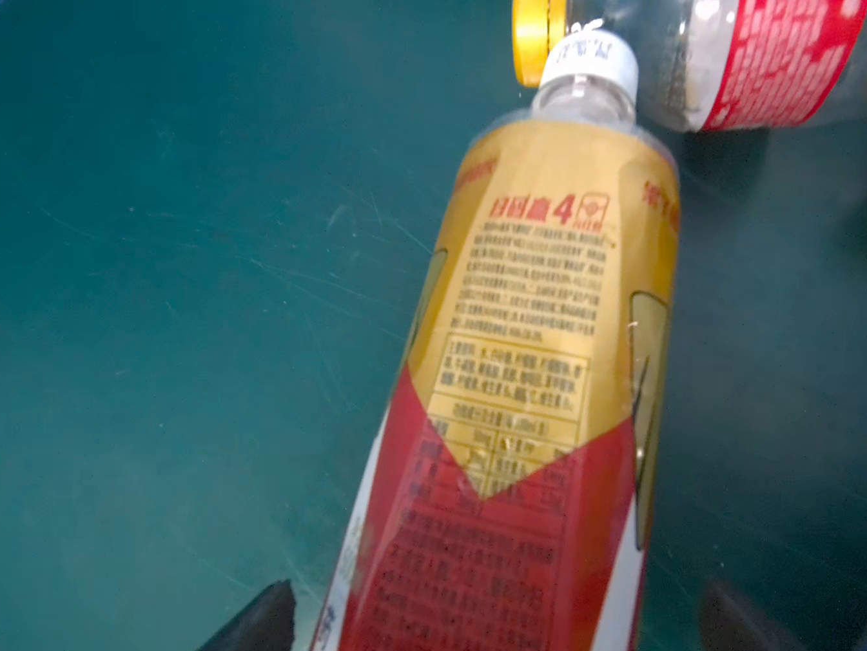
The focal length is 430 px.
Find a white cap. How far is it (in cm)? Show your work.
Location: (591, 52)
Endpoints: (550, 53), (638, 70)
Apparent span = √((638 − 550)² + (70 − 53)²) = 90 px
Physical span ≈ 2.3 cm
Distance = focal length × physical span ÷ apparent span = 430 × 2.3 ÷ 90 = 11.0 cm
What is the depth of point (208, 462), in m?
0.17
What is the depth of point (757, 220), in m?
0.15
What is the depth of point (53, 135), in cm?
22.1
